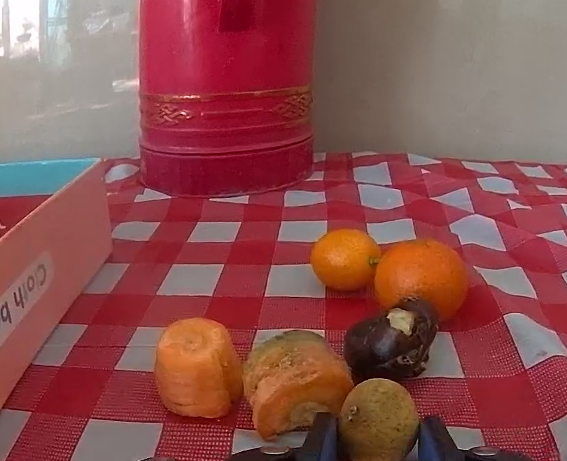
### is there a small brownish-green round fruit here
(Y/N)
Y

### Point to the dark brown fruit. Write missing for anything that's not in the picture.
(391, 338)

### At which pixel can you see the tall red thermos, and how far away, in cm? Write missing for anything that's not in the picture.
(228, 7), 33.7 centimetres

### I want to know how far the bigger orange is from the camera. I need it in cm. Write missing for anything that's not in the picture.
From the lens, the bigger orange is about 21.6 centimetres away.

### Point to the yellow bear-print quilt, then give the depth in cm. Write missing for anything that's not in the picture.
missing

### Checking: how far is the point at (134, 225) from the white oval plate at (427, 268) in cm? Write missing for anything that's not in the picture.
missing

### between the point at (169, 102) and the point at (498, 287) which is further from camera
Of the point at (169, 102) and the point at (498, 287), the one with the larger depth is the point at (169, 102).

